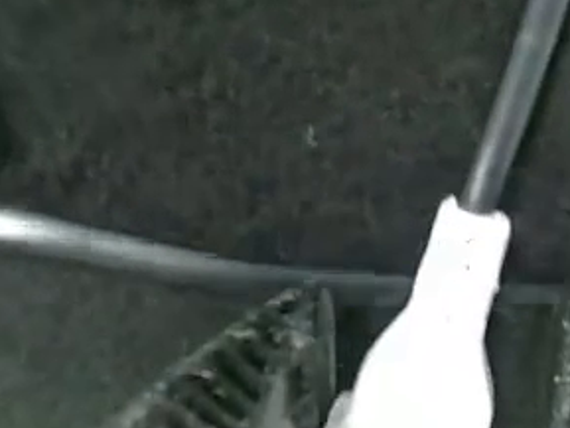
Which object, the surface at column 10, row 263 or the surface at column 452, row 383, has more distance to the camera? -> the surface at column 10, row 263
i need the depth for the white two-prong plug at column 415, row 405 -> 11.5 cm
For this image, is the surface at column 58, row 286 less than 23 cm away from the camera? (yes/no) -> yes
Based on this photo, what's the distance between the white two-prong plug at column 415, row 405 and the surface at column 10, row 263? -> 6.1 cm
Q: distance between the surface at column 503, row 251 and the surface at column 401, row 413? -> 2.5 cm
is the surface at column 401, row 413 closer than 25 cm to the camera
(yes/no) -> yes
